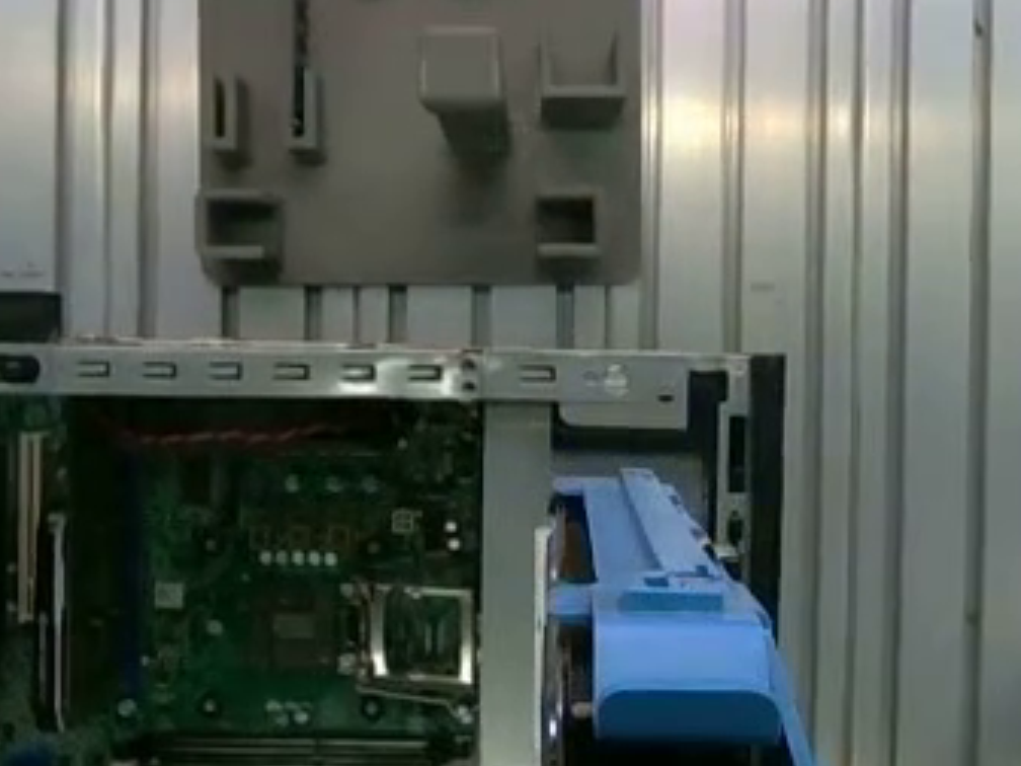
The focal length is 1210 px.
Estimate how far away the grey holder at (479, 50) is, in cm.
57.0
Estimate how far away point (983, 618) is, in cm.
58.3
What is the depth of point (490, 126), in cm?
50.1
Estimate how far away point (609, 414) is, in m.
0.41
